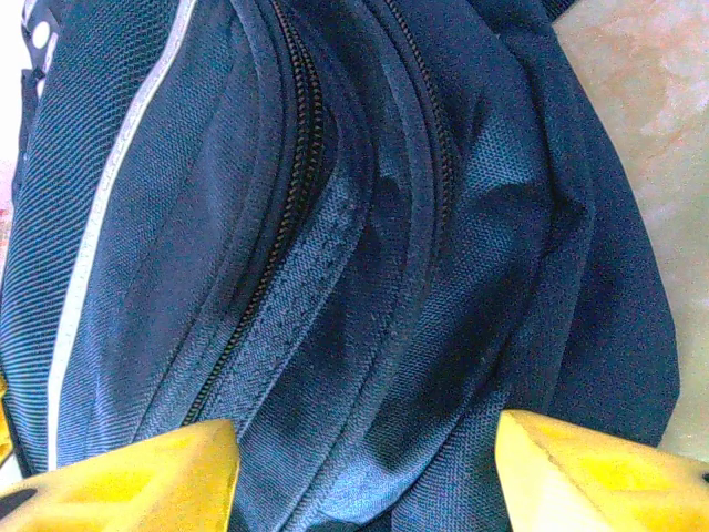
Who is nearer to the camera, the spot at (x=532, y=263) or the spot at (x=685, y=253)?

the spot at (x=532, y=263)

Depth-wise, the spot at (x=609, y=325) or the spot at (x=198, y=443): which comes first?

the spot at (x=198, y=443)

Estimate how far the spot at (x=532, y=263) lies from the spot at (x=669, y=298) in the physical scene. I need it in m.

0.062 m

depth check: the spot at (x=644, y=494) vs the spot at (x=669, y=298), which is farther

the spot at (x=669, y=298)

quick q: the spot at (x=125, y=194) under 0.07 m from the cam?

no

